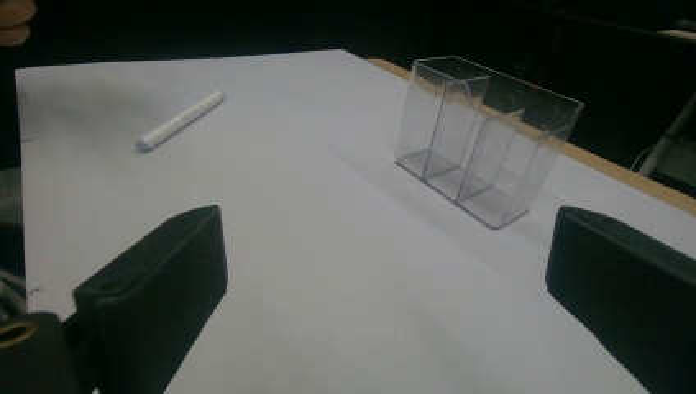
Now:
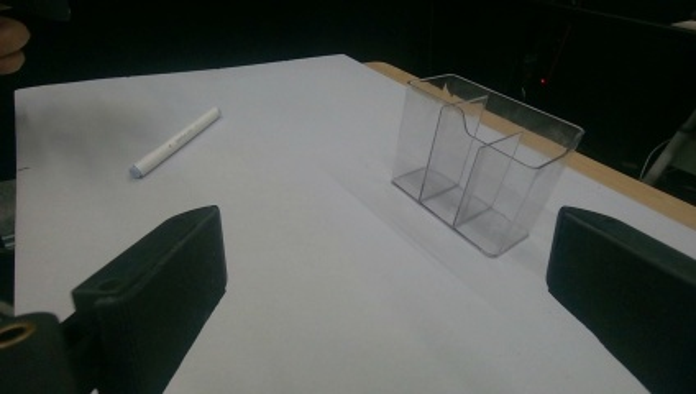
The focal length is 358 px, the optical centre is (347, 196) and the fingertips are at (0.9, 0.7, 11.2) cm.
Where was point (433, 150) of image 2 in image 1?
[436, 134]
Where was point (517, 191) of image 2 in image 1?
[517, 173]
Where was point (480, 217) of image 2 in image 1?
[481, 194]
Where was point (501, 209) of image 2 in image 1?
[501, 188]
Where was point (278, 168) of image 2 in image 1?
[283, 148]
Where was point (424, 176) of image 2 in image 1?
[427, 157]
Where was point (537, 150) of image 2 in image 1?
[537, 127]
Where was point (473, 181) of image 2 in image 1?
[474, 163]
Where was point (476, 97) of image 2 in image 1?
[480, 76]
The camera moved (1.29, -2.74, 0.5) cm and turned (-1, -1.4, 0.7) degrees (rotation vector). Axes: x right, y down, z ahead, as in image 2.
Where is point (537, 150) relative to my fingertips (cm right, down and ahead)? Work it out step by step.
In image 1: (537, 127)
Lens distortion: small
Without the rotation = (537, 127) rotated by (1, 1.4, -0.7) degrees = (548, 117)
Shift in y = 117 - 150 = -33 px
Pixels from centre = 117 - 196 = -79 px
Depth = (focal length × move down - pixels from centre × move ahead) / shift = (358 × (-2.74) - (-79) × 0.5) / (-33) = (-980.92 - (-39.5)) / (-33) = -941.42 / (-33) = 28.5 cm
Right of the camera = (x - centre x) × depth / focal length = (537 - 347) × 28.5 / 358 = 15.1 cm
Down from the camera = (y - centre y) × depth / focal length = (150 - 196) × 28.5 / 358 = -3.7 cm
Offset = (right, down, depth) - fingertips = (15.1, -3.7, 28.5) - (0.9, 0.7, 11.2) = (14.2, -4.4, 17.3) cm
If I closed now, would that point be between the fingertips? no
